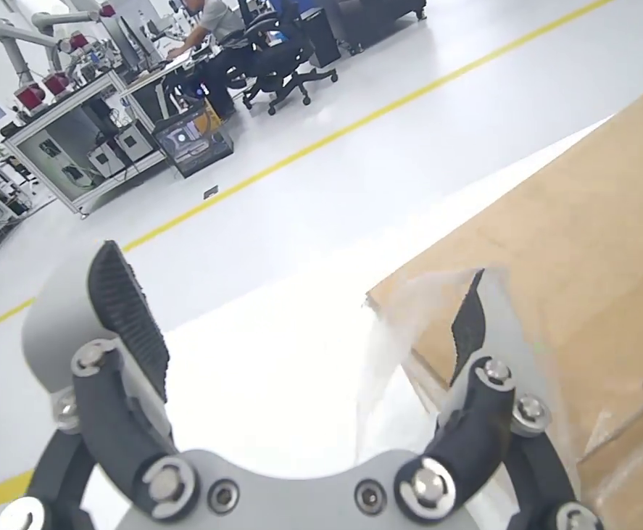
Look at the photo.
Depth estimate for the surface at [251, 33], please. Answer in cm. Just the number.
268.5

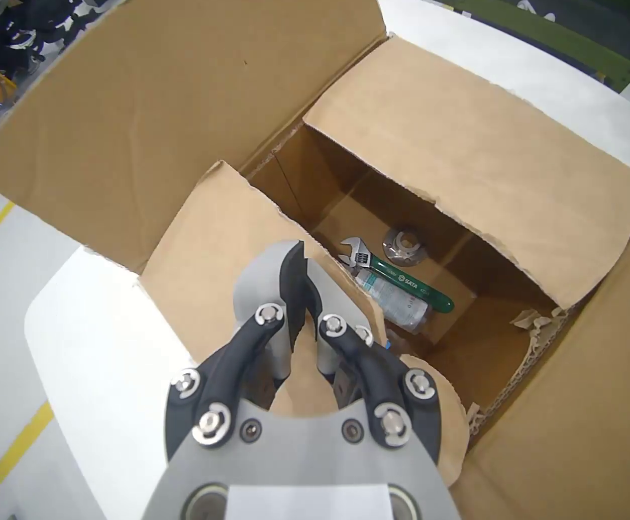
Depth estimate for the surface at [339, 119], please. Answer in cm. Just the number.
19.6

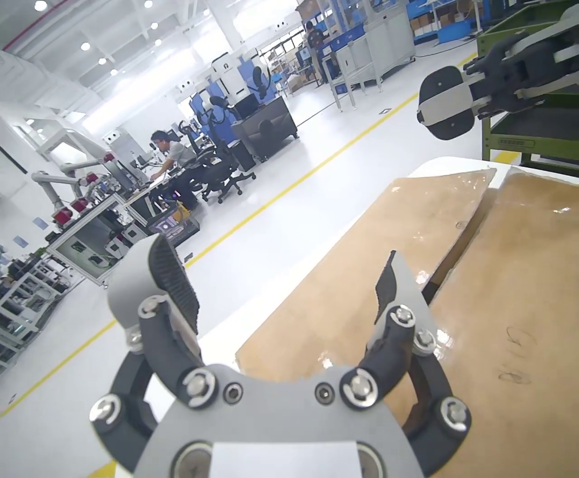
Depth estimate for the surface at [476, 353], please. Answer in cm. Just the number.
13.8

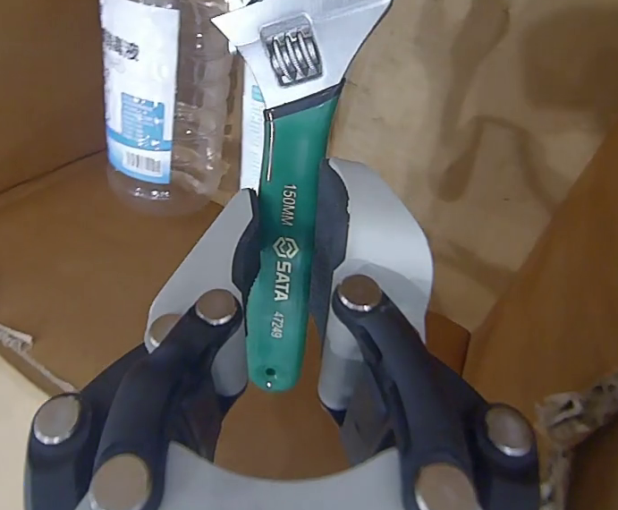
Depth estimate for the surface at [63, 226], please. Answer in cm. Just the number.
24.2

